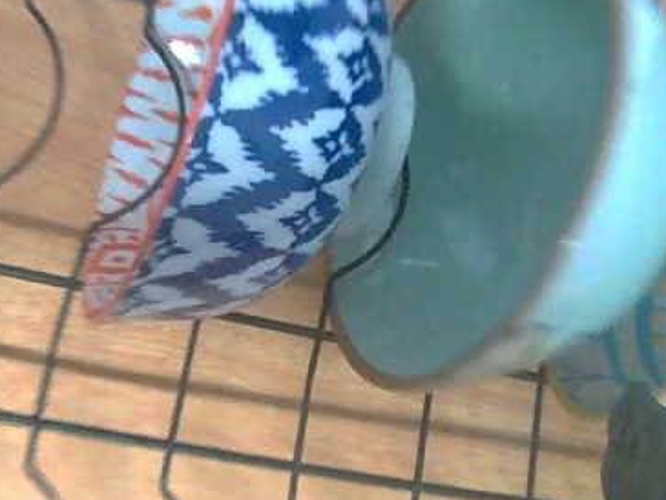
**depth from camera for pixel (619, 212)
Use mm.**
Around 130 millimetres.

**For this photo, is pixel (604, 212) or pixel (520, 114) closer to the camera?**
Pixel (604, 212) is nearer the lens.

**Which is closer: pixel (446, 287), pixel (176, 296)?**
It looks like pixel (176, 296) is nearer.

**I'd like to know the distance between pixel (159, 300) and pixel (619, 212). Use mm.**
About 85 millimetres apart.

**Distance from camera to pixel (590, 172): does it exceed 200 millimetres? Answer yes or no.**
No

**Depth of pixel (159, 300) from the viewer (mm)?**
137 millimetres or so.

